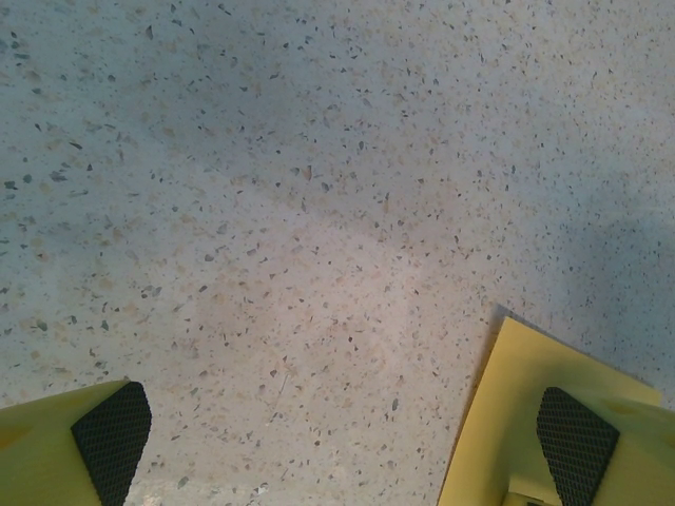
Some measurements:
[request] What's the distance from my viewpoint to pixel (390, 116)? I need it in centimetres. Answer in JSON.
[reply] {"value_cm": 18.8}
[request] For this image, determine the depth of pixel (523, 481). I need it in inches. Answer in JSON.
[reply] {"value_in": 9.4}
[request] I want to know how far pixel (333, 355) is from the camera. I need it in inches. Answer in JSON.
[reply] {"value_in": 6.9}
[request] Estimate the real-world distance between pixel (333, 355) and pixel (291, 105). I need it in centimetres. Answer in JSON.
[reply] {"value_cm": 10.5}
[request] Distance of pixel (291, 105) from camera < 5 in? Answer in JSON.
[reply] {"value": false}
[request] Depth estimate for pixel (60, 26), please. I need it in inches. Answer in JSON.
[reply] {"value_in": 5.0}
